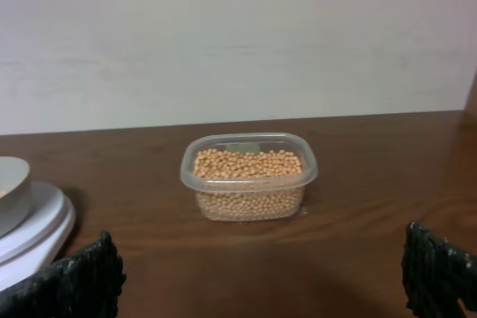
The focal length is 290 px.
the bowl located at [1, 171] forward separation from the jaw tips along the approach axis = 0.225 meters
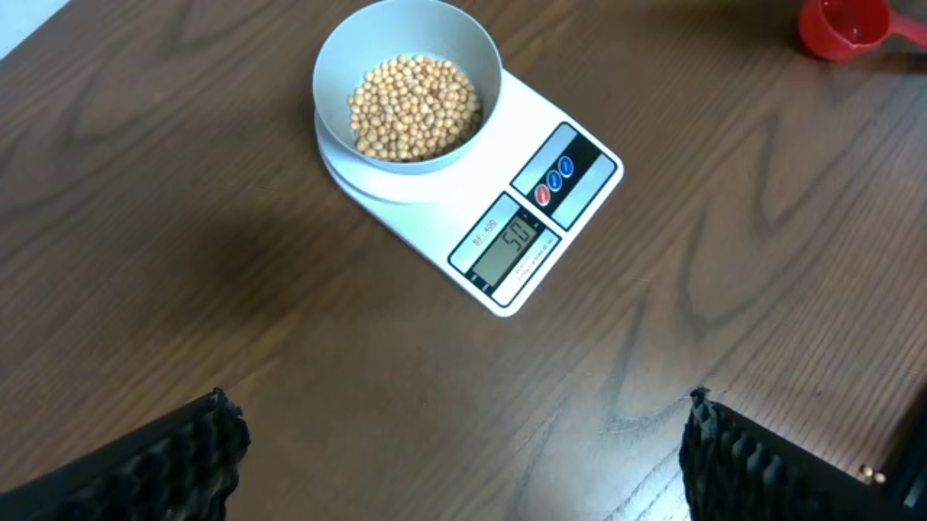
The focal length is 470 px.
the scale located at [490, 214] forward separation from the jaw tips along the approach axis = 0.251 meters
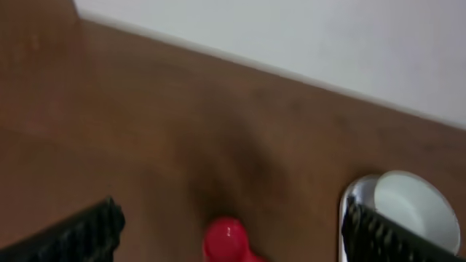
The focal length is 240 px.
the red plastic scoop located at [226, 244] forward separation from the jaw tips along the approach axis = 0.166 meters
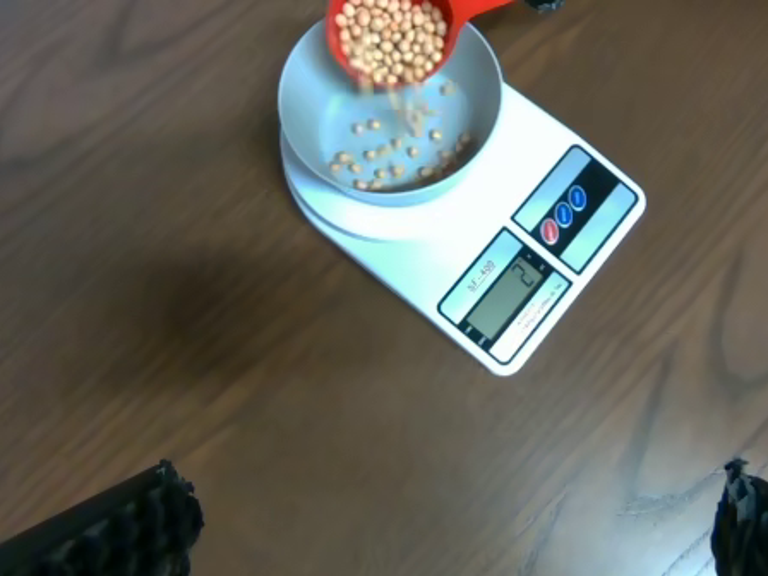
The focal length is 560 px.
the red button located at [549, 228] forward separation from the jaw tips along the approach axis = 0.265 meters
